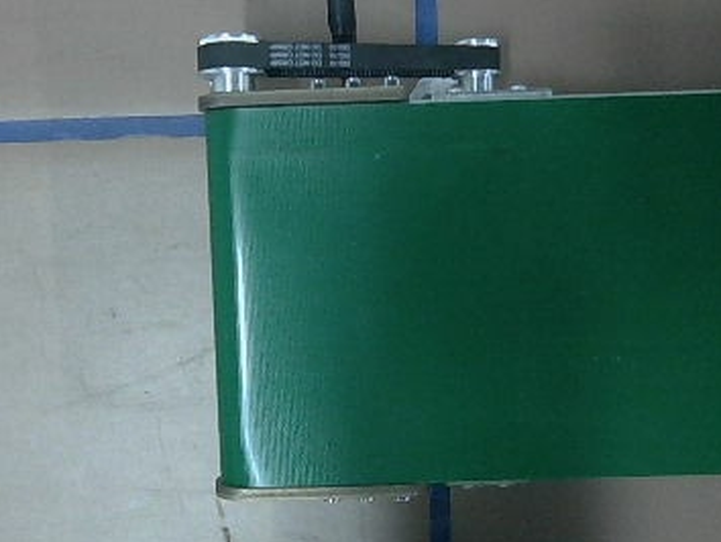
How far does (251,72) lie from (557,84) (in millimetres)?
150

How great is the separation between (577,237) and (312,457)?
13.4 cm

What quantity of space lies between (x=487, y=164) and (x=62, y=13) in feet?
0.686

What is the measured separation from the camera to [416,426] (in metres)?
0.371

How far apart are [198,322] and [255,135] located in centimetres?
11.5

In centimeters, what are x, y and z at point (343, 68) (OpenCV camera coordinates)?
(-0.7, -8.0, 37.4)

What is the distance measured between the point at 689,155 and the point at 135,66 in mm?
242

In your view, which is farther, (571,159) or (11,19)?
(11,19)

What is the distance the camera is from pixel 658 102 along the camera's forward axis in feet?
1.200

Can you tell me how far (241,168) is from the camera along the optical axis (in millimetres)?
364

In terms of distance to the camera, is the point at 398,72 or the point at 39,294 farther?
the point at 39,294

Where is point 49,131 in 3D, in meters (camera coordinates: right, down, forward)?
(-0.143, -0.064, 0.432)

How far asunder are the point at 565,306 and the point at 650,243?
0.041 meters

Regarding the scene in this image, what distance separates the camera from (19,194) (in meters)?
0.434

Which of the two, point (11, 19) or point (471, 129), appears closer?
point (471, 129)

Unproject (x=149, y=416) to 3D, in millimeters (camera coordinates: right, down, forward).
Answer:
(-100, 69, 443)

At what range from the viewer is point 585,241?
37.0cm

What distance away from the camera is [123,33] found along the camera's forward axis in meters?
0.429

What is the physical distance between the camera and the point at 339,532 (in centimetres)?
44.9

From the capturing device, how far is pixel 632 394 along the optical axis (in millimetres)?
373

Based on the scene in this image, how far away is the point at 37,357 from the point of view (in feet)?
1.443
